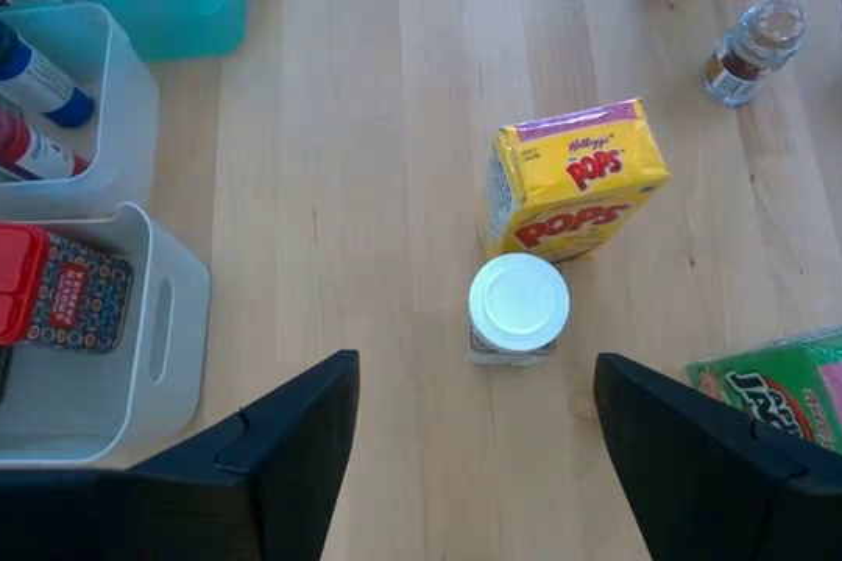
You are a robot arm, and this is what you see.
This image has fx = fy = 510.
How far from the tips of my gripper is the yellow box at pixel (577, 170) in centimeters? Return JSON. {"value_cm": 14.0}
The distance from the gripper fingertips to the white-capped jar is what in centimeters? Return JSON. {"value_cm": 12.0}
